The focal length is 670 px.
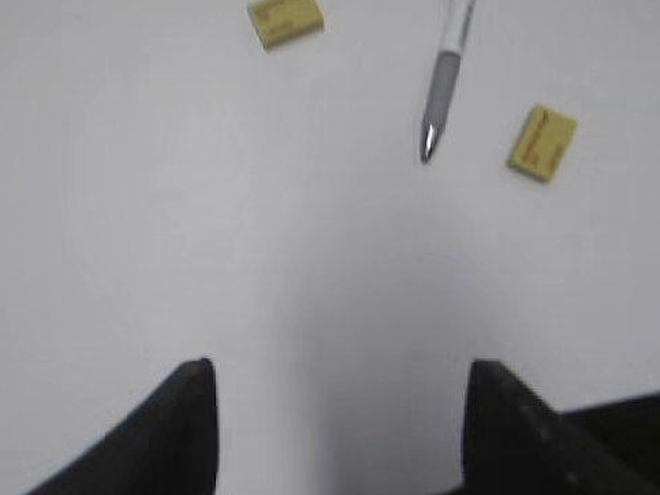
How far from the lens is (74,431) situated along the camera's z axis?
0.310 metres

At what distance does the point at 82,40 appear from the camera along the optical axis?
32.7 centimetres

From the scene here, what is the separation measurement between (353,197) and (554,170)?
0.093m

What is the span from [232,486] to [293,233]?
4.64 inches

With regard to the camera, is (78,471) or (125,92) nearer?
(78,471)

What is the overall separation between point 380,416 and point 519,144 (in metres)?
0.141

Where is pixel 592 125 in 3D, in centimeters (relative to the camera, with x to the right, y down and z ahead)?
(12.5, -5.9, 32.3)

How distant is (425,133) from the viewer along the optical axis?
317 millimetres

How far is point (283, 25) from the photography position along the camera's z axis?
319mm

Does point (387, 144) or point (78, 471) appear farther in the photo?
point (387, 144)

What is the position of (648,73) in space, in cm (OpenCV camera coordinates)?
(15.3, -8.4, 32.5)

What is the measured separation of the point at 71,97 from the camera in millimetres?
325

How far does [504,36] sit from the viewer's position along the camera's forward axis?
1.072ft

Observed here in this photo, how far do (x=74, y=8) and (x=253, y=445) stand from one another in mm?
227

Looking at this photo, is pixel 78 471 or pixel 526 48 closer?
pixel 78 471

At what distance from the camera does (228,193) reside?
0.320 meters

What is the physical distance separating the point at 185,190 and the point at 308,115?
0.227 feet

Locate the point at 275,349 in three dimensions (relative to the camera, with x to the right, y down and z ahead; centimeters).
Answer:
(-2.5, 4.7, 31.3)

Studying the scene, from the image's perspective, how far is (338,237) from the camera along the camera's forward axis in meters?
0.318

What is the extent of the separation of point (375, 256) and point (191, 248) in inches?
3.42

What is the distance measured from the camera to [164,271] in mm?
317
